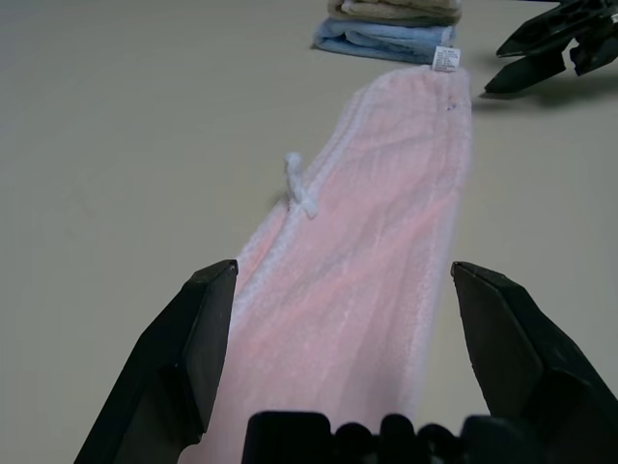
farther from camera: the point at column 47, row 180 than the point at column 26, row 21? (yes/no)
No
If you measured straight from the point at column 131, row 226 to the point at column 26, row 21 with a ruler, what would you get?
0.654 metres
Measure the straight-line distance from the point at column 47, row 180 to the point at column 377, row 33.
0.405 metres
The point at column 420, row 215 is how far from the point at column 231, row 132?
0.203 metres
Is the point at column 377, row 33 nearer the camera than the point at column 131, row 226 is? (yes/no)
No
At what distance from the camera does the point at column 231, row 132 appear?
0.369 metres
